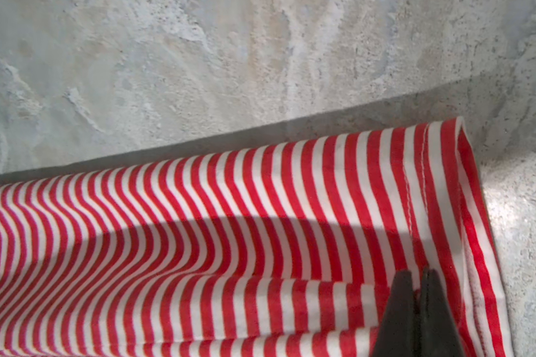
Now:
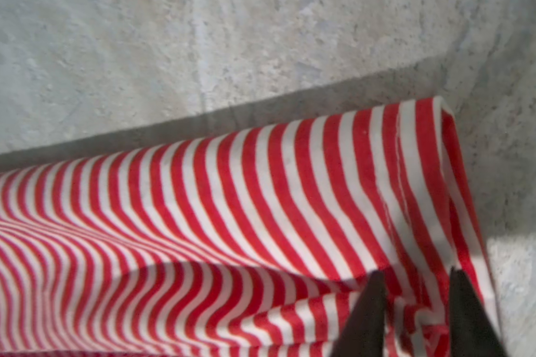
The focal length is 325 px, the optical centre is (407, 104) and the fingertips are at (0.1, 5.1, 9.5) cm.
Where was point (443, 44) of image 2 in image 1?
[484, 111]
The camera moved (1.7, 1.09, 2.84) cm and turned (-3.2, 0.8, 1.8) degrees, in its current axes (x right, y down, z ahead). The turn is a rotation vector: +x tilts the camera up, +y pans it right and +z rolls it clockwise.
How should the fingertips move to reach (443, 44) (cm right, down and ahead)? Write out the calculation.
Match in image 1: (484, 111)
Lens distortion: small
Corrected for the turn = (484, 111) rotated by (3.2, -0.8, -1.8) degrees = (479, 91)
Shift in y = 91 - 44 = 47 px
Pixels from centre = 91 - 104 = -13 px
Depth = (focal length · move down - pixels from centre · move ahead) / shift = (325 · 1.09 - (-13) · 2.84) / 47 = (354.25 - (-36.92)) / 47 = 391.17 / 47 = 8.3 cm
Right of the camera = (x - centre x) · depth / focal length = (443 - 407) · 8.3 / 325 = 0.9 cm
Down from the camera = (y - centre y) · depth / focal length = (44 - 104) · 8.3 / 325 = -1.5 cm
Offset = (right, down, depth) - fingertips = (0.9, -1.5, 8.3) - (0.1, 5.1, 9.5) = (0.8, -6.6, -1.2) cm
Between the fingers? no
